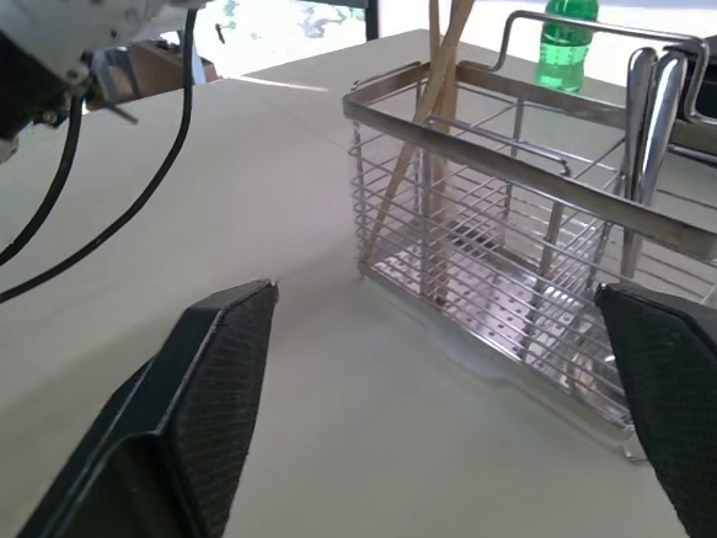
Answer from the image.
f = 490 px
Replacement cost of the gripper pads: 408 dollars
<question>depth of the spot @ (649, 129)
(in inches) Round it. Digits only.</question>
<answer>9</answer>
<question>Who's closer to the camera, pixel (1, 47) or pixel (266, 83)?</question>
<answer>pixel (1, 47)</answer>
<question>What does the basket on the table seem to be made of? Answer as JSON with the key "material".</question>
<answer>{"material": "metal"}</answer>
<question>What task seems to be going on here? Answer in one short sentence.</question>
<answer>A gripper seems to be reaching toward a basket of utensils, perhaps to pick up or put away an item.</answer>
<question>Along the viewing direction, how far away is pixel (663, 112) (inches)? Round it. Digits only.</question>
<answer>9</answer>
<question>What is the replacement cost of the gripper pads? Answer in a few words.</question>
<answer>408 dollars</answer>
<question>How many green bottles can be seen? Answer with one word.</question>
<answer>One</answer>
